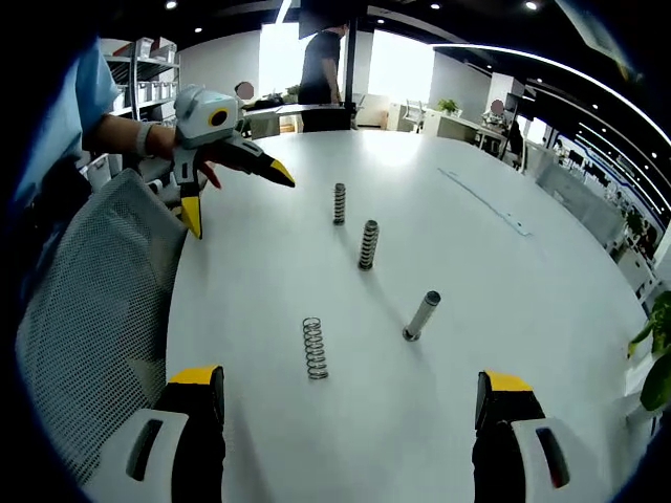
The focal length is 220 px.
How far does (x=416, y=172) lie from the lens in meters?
0.48

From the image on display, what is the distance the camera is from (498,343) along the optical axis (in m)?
0.18

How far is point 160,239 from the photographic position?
25.7 centimetres

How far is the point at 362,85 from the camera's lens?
3.36 metres

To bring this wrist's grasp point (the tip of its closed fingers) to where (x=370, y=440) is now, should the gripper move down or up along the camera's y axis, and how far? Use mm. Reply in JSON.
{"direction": "down", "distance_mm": 66}

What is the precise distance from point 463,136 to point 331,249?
4043 millimetres

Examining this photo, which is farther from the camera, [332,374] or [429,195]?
[429,195]

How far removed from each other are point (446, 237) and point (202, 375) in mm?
321

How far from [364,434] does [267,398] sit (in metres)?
0.08

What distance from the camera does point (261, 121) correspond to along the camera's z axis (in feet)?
6.80

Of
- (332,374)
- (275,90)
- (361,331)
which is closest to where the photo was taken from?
(332,374)

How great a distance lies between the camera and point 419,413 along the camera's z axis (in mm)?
140

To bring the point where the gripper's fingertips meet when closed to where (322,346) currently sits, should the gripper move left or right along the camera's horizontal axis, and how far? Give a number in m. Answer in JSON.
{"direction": "left", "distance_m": 0.022}

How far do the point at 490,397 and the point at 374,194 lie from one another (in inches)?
14.02

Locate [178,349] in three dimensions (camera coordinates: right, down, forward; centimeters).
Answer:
(-15.8, 8.0, 15.9)

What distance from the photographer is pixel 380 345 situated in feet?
0.60

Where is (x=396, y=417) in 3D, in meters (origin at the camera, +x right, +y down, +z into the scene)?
(0.040, 0.116, 0.138)

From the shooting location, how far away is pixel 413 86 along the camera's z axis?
3.30 meters

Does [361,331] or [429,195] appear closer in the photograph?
[361,331]

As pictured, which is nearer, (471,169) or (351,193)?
(351,193)

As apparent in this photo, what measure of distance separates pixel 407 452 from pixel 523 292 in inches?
9.80

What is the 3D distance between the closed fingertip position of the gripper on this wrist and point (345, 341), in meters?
0.06

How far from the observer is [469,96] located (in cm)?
325.1

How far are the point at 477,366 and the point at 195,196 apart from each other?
1.093 ft

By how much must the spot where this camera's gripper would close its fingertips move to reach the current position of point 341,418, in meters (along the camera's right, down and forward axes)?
(-0.006, 0.051, 0.012)

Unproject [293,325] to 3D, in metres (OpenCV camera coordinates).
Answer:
(-0.046, 0.053, 0.192)

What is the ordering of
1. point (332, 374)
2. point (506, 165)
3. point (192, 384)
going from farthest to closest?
1. point (506, 165)
2. point (332, 374)
3. point (192, 384)
